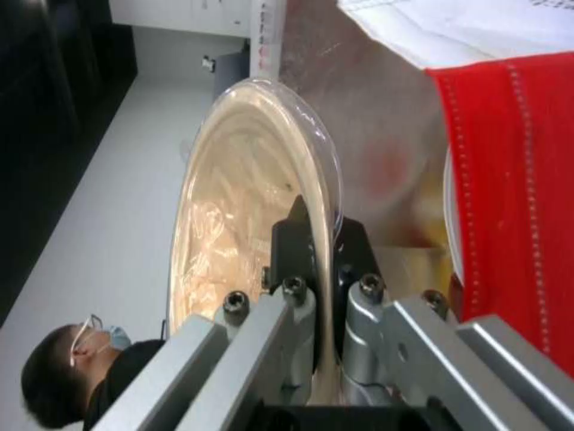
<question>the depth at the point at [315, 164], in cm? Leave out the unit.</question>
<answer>11.8</answer>
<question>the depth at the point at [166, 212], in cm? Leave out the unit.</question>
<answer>350.2</answer>
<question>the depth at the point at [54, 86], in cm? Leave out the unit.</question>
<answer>350.0</answer>
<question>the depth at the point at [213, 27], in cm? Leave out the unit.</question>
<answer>416.2</answer>
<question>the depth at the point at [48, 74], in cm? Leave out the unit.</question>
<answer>347.4</answer>
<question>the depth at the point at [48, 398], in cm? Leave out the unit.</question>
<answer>76.9</answer>
